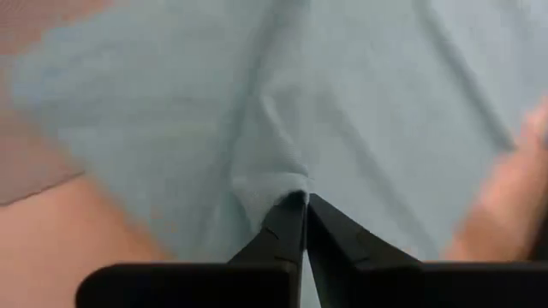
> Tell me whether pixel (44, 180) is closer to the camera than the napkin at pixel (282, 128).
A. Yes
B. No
A
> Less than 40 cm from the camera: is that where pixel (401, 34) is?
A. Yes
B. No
A
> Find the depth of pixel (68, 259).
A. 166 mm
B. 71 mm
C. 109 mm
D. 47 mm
C
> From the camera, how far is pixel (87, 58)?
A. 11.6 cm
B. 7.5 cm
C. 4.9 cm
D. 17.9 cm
A
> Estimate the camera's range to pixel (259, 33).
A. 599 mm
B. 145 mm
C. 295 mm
B
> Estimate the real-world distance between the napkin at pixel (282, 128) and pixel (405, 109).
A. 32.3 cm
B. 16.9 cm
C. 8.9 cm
C
